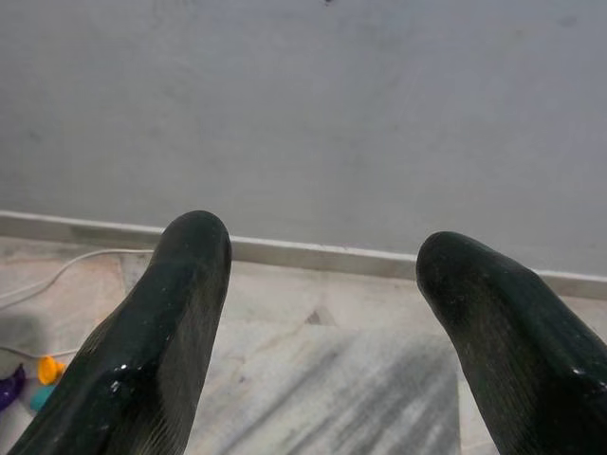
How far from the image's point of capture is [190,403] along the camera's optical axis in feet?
0.235

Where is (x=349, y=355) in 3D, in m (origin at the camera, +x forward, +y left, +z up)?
(0.912, -0.099, -0.302)

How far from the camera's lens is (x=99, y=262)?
98.5 centimetres

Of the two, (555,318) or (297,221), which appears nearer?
(555,318)

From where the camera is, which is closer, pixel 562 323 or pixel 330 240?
pixel 562 323

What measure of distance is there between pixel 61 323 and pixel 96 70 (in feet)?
1.825

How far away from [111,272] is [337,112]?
68.2 cm

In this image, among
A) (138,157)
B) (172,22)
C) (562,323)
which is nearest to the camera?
(562,323)

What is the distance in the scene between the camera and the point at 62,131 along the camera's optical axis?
2.716 ft

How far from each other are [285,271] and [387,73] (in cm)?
57.2

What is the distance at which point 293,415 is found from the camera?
0.805 m

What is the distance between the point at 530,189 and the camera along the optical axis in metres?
0.899

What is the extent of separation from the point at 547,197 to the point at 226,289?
3.325 ft

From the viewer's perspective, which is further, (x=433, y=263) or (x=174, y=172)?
(x=174, y=172)

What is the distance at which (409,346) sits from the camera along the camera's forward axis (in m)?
0.953

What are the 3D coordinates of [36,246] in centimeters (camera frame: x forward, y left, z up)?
(98.7, 70.1, -4.8)

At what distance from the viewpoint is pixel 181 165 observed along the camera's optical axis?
861 millimetres

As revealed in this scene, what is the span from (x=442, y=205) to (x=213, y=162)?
54.6cm

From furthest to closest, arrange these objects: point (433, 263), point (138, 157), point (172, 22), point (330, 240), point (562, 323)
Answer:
point (330, 240) → point (138, 157) → point (172, 22) → point (433, 263) → point (562, 323)

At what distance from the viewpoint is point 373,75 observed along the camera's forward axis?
73.3 cm

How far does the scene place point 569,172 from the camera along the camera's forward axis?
2.859 feet

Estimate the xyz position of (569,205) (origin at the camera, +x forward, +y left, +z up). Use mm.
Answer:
(931, -637, 57)

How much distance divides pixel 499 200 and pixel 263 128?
1.911 feet
